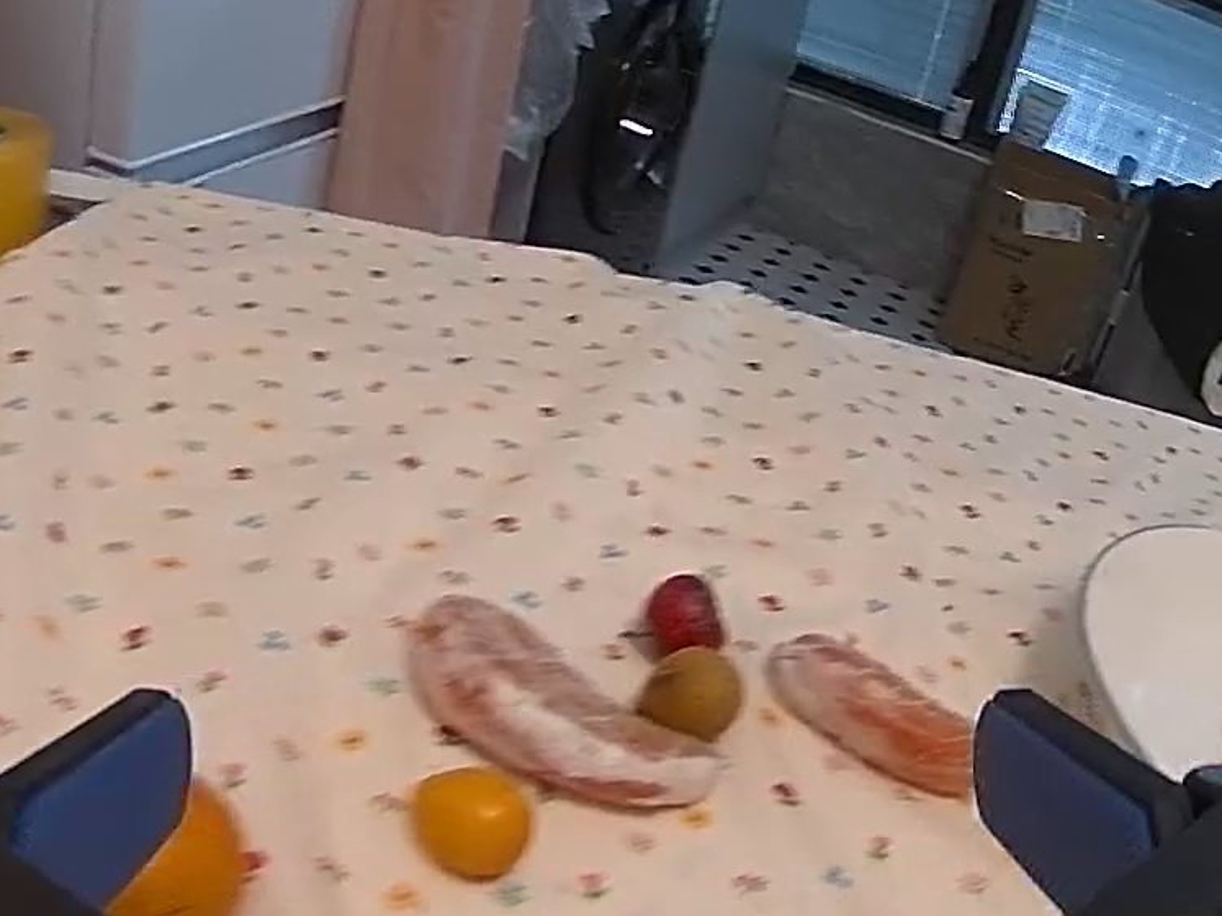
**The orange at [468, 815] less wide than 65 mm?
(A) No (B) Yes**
B

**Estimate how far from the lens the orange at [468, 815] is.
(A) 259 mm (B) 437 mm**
A

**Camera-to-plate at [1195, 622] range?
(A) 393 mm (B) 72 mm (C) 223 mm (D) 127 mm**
A

